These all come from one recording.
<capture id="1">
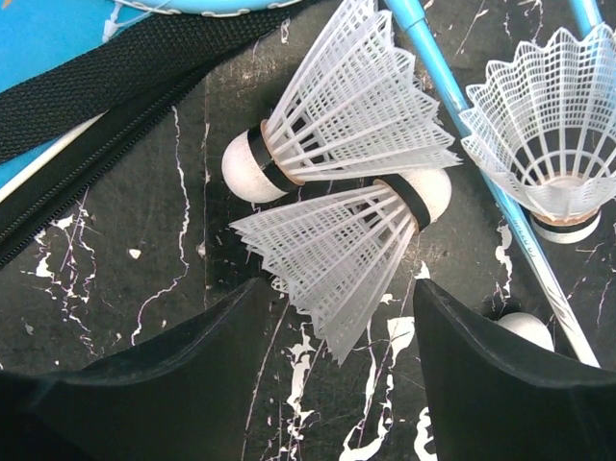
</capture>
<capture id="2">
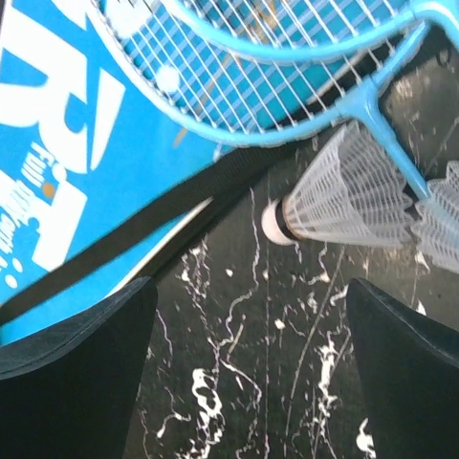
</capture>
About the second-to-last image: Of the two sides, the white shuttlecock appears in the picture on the right.
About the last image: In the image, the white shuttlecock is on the right.
